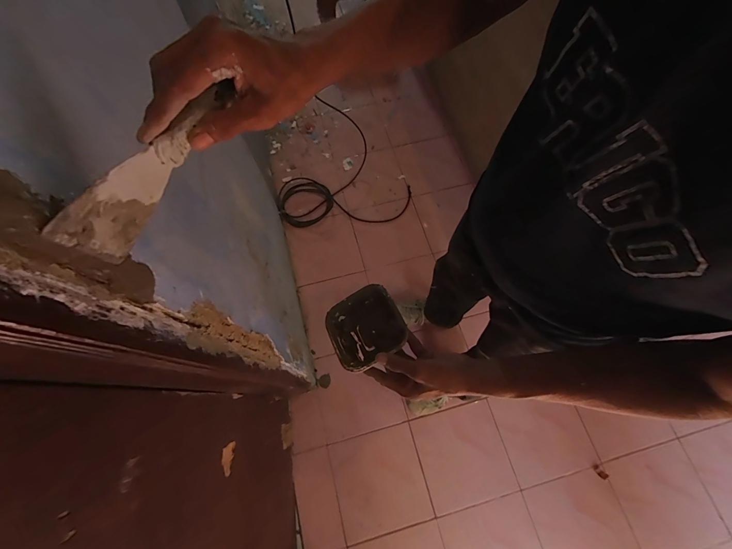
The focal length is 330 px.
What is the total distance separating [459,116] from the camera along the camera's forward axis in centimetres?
154.7

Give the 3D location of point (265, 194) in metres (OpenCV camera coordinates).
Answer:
(-0.367, -0.293, 1.190)

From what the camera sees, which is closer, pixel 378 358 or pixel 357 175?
pixel 378 358

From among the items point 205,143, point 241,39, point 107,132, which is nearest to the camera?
point 241,39

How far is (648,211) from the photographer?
0.23m

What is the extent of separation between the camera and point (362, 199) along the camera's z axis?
4.912ft

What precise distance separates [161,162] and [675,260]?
392mm

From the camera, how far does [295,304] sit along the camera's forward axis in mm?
1293

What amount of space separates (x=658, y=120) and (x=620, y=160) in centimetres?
3.4

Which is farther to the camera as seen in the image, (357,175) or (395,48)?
(357,175)

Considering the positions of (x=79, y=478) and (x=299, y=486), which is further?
(x=299, y=486)

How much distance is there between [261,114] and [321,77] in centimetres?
6.9

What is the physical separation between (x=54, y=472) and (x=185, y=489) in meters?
0.24

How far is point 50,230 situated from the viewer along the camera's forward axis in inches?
8.66

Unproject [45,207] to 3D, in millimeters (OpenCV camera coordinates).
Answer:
(-219, -46, 222)

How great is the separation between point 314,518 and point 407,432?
40.6cm

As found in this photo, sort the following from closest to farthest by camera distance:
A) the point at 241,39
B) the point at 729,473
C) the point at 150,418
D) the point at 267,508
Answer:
the point at 241,39, the point at 150,418, the point at 267,508, the point at 729,473

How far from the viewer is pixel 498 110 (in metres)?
1.50

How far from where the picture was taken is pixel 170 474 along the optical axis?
43.4 centimetres

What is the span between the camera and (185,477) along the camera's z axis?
482mm

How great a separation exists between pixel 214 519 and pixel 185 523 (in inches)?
4.04

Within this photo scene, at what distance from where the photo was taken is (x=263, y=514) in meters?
0.80

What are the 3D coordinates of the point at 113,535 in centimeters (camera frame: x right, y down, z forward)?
(-26.0, 26.9, 33.6)
